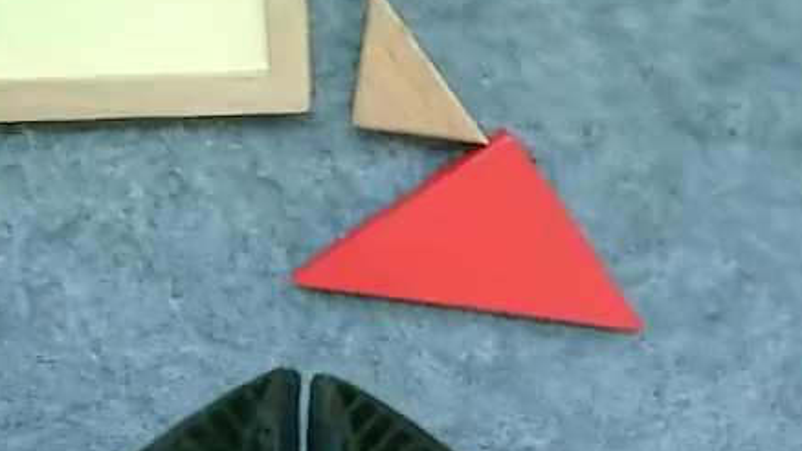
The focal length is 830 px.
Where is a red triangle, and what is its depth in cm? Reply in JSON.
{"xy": [478, 241], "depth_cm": 21.3}
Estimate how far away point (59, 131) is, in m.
0.217
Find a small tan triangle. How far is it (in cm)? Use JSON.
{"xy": [401, 88], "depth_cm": 19.9}
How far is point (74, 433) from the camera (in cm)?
24.7
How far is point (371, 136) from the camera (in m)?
0.214
